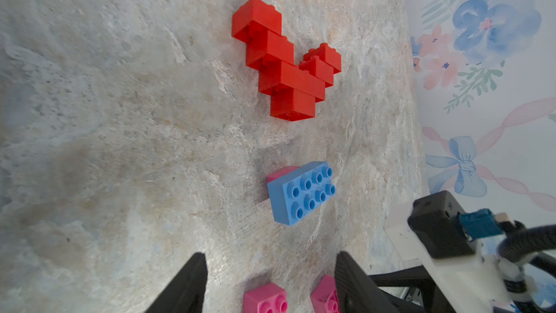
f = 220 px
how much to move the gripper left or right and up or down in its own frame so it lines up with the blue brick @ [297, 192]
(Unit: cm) 2.0 right, 2.7 down
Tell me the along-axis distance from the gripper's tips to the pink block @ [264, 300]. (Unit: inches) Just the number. 1.4
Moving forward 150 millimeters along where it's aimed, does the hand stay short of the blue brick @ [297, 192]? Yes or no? no
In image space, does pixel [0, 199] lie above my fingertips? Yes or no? yes
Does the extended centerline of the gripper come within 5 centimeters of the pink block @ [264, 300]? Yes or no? no
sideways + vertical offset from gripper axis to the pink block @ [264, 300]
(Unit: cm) 0.6 left, 9.7 down
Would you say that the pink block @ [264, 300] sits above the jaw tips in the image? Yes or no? no
